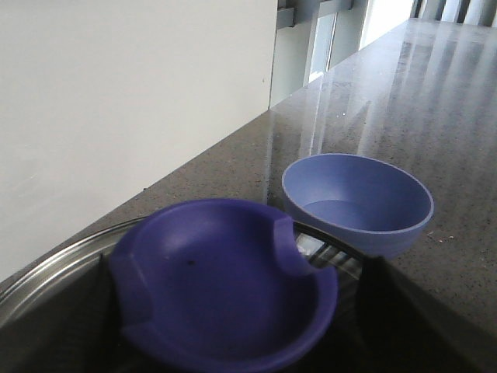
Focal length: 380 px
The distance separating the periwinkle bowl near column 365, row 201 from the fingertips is 36.6 cm.
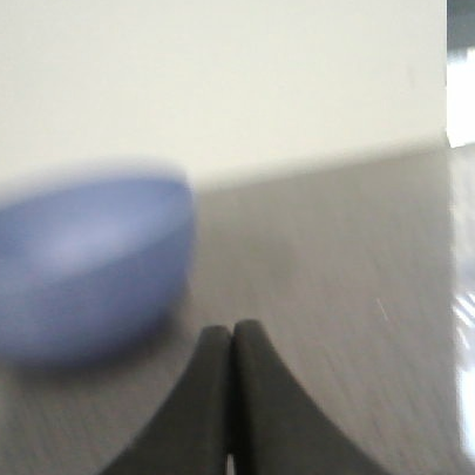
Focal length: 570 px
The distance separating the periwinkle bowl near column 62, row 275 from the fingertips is 16.5 cm.
